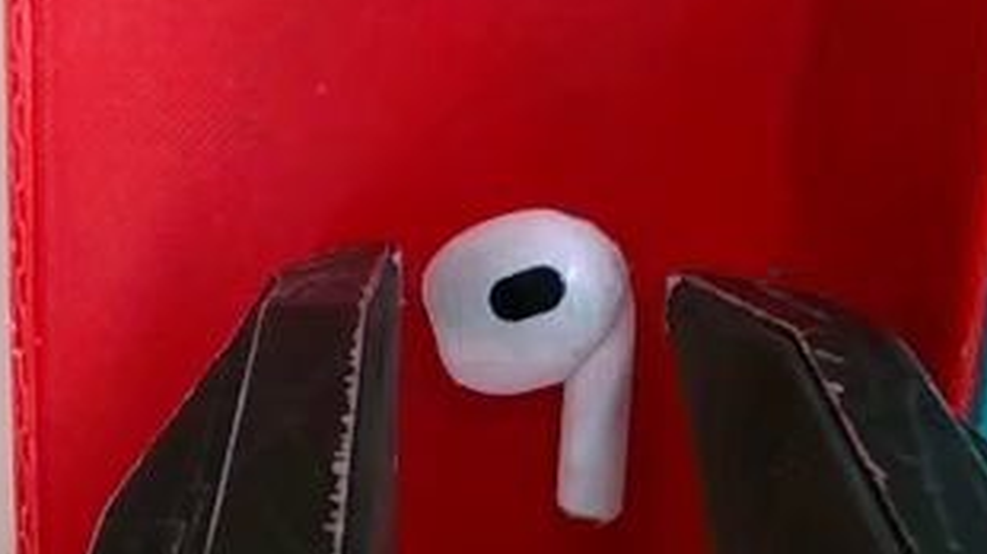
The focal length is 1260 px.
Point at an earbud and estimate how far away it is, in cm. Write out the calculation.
Position in the image: (530, 291)
Opposite edges: (447, 366), (631, 366)
Size in the image = 631 - 447 = 184 px
Actual size ≈ 1.6 cm
Depth = focal length × actual size / size in the image = 1260 × 1.6 / 184 = 11.0 cm
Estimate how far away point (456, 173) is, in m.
0.107
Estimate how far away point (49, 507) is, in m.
0.109
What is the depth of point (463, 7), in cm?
10.5
